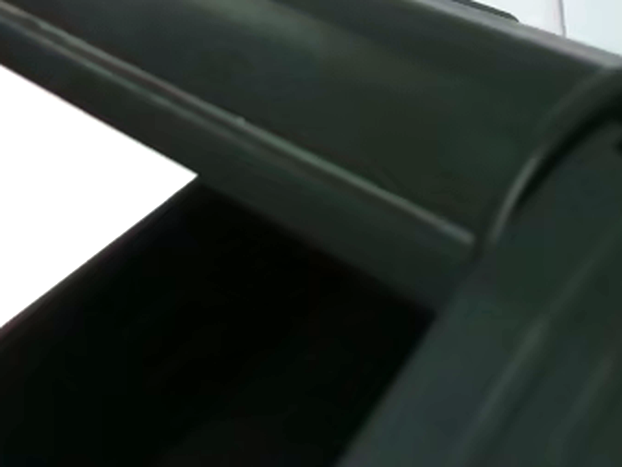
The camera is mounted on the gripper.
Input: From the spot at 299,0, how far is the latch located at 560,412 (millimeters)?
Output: The distance is about 63 mm.
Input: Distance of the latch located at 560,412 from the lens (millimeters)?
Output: The latch located at 560,412 sits about 86 mm away.
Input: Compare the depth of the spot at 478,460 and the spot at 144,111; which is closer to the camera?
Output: the spot at 478,460
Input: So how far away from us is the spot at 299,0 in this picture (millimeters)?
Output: Close to 130 mm.
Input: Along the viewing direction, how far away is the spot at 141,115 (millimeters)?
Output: Roughly 134 mm from the viewpoint.
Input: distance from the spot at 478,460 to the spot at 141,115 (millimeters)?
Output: The distance is about 65 mm.
